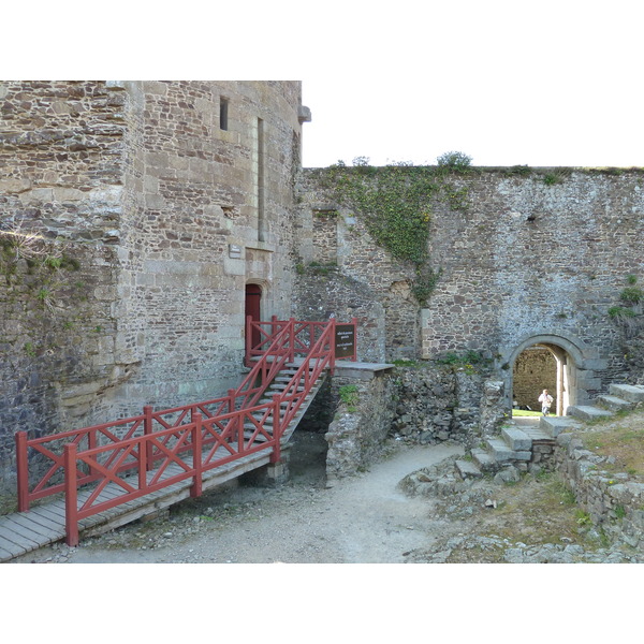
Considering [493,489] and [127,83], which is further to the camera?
[127,83]

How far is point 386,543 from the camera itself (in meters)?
7.10

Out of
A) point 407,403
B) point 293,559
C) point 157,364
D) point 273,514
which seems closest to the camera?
point 293,559

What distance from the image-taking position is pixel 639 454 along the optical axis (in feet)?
22.7

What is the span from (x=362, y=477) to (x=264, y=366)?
277cm

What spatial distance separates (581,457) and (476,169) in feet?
29.1

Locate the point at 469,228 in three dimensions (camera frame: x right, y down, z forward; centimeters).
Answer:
(376, -239, 1426)

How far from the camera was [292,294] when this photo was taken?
45.6ft

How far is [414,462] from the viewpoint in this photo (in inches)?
437

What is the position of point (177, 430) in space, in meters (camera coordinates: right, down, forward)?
(-2.02, 1.53, 7.84)

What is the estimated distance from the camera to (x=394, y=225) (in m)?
14.2

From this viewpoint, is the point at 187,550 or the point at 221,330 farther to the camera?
the point at 221,330

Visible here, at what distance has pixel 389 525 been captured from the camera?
770 centimetres

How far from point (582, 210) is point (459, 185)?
3.18 meters

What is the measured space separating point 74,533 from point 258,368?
4765 millimetres

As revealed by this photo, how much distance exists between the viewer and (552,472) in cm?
808

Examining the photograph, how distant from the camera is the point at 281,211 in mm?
13133

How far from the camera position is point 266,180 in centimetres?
1214

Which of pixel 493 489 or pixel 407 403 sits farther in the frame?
pixel 407 403

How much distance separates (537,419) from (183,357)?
35.9 ft

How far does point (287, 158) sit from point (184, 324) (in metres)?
5.14

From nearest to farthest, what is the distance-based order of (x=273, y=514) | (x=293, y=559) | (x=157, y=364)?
(x=293, y=559) < (x=273, y=514) < (x=157, y=364)

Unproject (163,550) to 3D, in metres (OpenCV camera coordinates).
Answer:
(-1.93, 2.79, 6.84)
